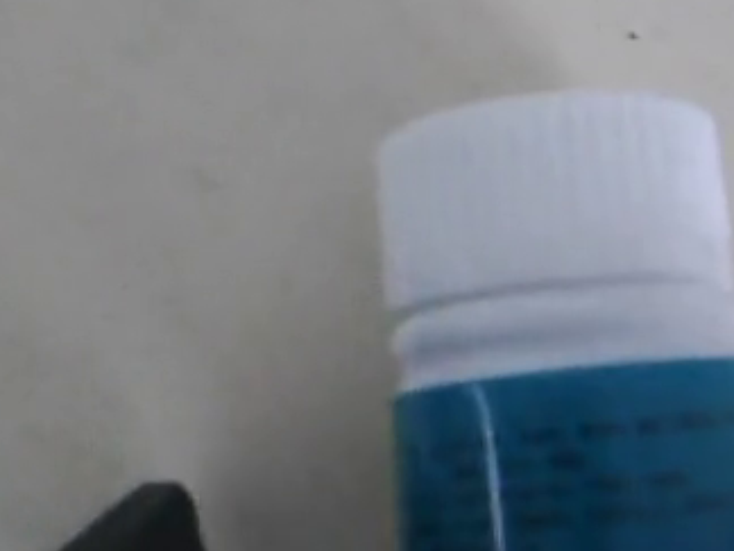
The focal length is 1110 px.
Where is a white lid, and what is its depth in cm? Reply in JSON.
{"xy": [533, 191], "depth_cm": 10.6}
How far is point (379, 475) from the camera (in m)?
0.13
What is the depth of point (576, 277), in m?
0.10
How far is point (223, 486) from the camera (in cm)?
13.4
